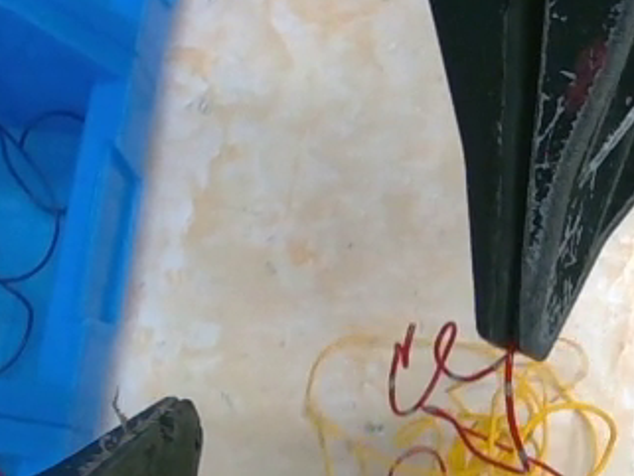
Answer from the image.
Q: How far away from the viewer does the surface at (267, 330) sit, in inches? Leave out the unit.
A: 14.8
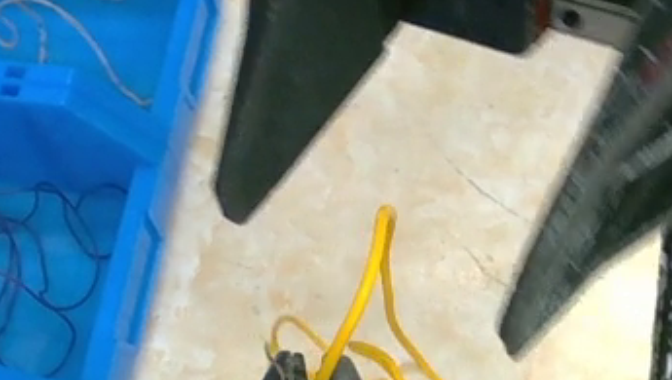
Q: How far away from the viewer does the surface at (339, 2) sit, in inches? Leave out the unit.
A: 8.1
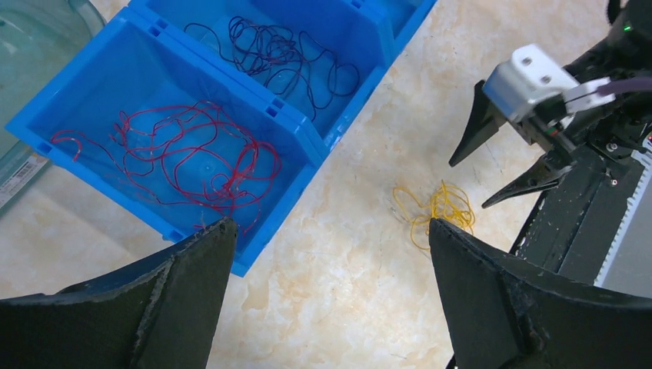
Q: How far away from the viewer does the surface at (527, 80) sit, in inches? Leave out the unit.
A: 9.2
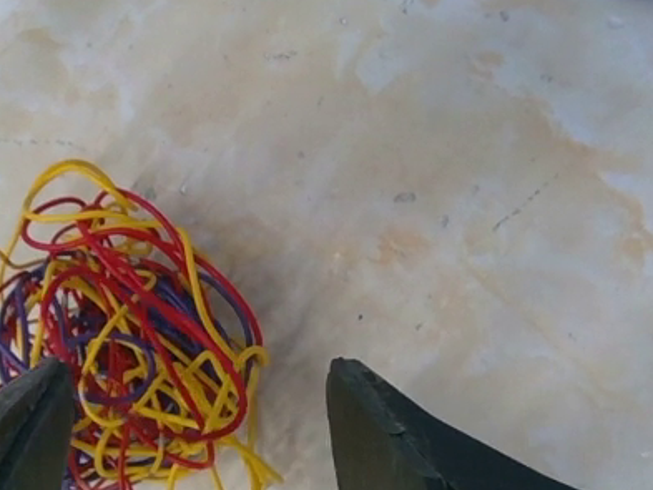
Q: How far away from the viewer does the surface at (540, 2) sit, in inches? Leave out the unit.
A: 8.4
